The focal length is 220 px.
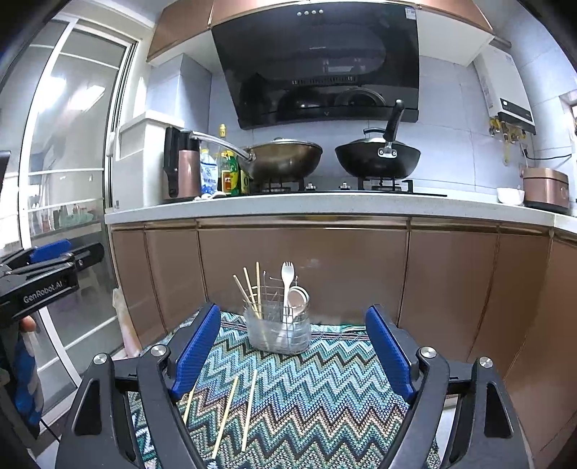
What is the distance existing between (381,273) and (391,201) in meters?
0.175

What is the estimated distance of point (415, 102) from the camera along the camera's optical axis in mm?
741

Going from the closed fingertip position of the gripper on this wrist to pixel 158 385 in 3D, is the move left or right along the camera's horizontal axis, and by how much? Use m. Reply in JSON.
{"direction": "left", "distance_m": 0.046}

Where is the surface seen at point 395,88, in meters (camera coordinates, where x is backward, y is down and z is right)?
(-0.720, -0.691, 0.450)

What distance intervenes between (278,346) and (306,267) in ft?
0.666

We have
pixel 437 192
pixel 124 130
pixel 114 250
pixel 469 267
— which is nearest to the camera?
pixel 469 267

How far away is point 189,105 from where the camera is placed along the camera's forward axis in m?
0.886

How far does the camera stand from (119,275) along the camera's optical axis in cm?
76.0

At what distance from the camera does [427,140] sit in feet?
2.817

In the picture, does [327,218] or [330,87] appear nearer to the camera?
[327,218]

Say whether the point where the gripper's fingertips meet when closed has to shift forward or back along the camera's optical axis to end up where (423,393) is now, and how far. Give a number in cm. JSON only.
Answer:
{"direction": "back", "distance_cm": 7.8}

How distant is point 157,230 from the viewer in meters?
0.641

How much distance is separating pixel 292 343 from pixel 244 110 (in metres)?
1.030

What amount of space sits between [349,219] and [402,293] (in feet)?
0.772

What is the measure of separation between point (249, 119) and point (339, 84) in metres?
0.478

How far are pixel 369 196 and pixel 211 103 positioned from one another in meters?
1.157

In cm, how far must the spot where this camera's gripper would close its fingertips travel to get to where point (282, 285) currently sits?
37.5

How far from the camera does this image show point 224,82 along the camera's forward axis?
3.330 ft

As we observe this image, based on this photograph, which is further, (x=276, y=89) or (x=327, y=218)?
(x=276, y=89)

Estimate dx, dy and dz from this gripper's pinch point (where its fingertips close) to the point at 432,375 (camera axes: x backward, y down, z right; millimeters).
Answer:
(72, 9, 48)

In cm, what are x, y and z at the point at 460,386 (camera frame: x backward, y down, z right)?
(-5.4, 5.4, 6.4)

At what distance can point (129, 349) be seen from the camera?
0.852 meters

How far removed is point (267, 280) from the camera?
1.918 ft

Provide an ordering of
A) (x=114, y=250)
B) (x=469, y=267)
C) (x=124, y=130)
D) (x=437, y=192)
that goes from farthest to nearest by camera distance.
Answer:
1. (x=437, y=192)
2. (x=114, y=250)
3. (x=124, y=130)
4. (x=469, y=267)

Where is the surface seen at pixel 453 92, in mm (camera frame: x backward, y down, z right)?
(-737, -821, 858)

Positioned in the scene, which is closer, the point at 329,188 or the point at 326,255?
the point at 326,255

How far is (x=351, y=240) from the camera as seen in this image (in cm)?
50.8
